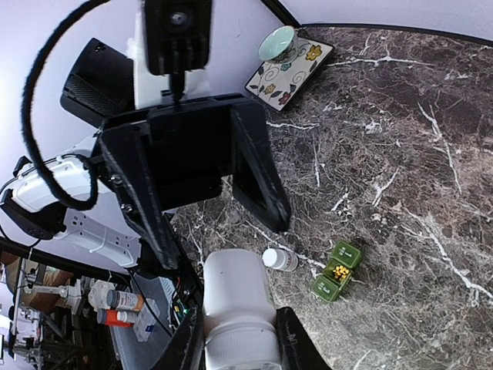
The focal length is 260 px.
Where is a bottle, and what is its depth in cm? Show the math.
Pixel: (281, 260)
Endpoints: (278, 269), (282, 250)
Size in the image = sqrt((282 - 278)^2 + (269 - 250)^2) = 19 px
True size: about 3.1 cm
Depth = focal length * true size / size in the image = 260 * 3.1 / 19 = 42.4 cm
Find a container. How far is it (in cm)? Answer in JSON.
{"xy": [239, 304], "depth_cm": 8.3}
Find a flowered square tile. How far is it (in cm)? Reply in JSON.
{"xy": [274, 84], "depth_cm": 63.3}
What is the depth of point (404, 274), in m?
0.29
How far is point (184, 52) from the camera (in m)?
0.12
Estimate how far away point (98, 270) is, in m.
0.77
